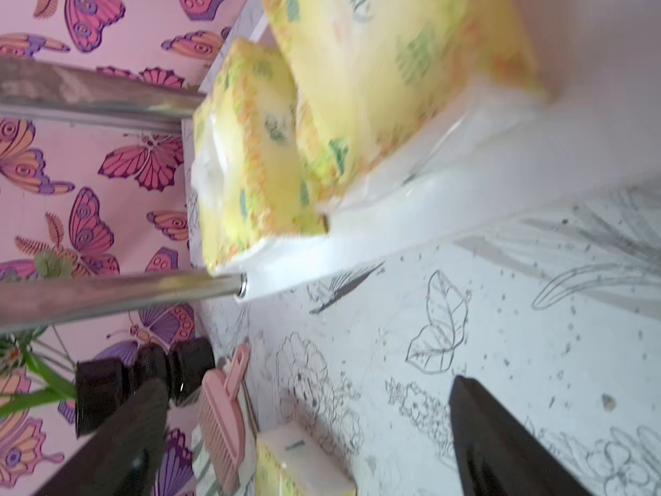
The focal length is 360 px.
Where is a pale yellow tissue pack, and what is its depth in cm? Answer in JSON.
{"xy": [248, 176], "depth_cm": 20.4}
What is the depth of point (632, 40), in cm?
10.0
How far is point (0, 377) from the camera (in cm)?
41.9
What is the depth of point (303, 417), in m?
0.357
